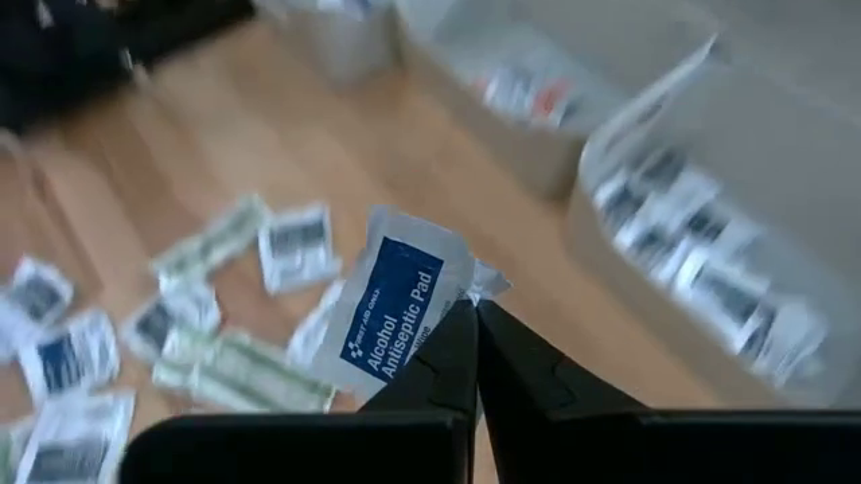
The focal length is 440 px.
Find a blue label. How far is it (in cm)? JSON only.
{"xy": [398, 291], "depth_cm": 11.8}
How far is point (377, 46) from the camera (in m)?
0.346
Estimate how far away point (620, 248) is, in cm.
23.0
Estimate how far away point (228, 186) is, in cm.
32.2
